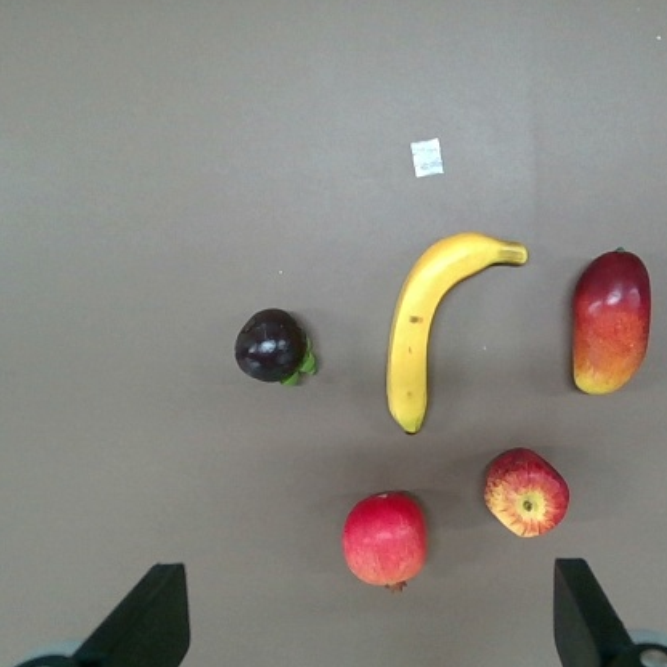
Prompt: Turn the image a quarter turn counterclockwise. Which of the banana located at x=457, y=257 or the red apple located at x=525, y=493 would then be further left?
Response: The banana.

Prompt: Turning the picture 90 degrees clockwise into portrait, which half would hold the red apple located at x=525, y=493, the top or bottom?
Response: Bottom.

